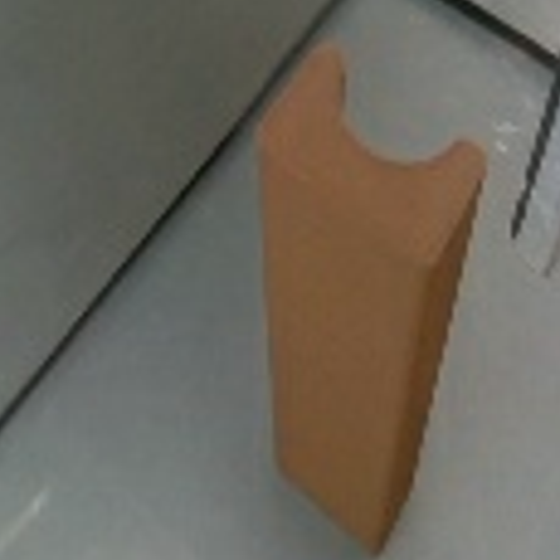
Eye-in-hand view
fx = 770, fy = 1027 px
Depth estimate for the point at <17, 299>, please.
approx. 12.0 in
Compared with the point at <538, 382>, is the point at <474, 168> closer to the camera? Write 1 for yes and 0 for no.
1
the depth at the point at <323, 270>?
approx. 7.4 in
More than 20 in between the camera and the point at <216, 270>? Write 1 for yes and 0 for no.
0
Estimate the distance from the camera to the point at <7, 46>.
approx. 11.8 in
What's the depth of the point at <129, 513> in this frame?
approx. 11.7 in
